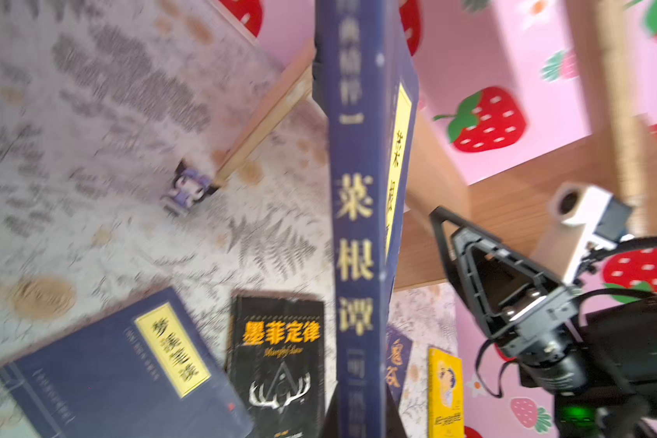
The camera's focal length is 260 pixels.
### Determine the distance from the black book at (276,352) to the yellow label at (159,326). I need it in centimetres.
Close to 14.3 cm.

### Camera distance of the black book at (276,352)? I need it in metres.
Depth: 0.366 m.

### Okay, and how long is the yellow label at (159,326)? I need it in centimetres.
Maybe 9.1 cm.

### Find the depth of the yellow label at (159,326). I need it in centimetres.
It's 28.0 cm away.

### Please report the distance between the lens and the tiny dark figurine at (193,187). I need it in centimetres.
32.2 cm from the camera.

